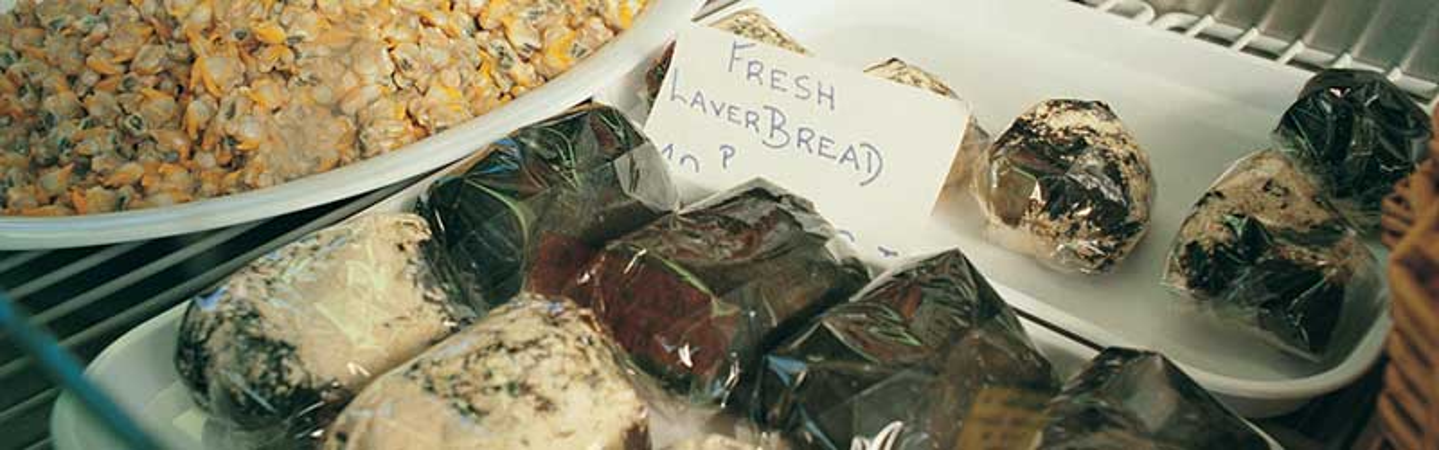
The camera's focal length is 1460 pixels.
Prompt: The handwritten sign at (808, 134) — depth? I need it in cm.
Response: 54.7

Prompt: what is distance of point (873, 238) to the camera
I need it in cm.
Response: 52.8

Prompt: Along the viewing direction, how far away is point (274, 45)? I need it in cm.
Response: 55.5

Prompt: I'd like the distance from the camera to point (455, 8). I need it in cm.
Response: 59.2

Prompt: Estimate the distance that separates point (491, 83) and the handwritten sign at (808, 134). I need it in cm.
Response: 13.4

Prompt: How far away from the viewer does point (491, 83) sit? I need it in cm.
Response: 58.8

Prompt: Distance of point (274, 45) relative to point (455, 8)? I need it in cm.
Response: 7.5

